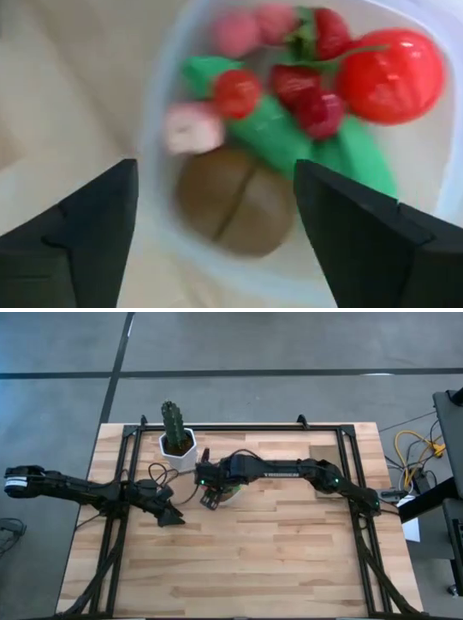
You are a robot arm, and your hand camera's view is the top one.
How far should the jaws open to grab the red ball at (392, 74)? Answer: It measures about 5.2 cm.
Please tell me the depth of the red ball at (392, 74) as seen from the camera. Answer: Roughly 16.4 cm from the viewpoint.
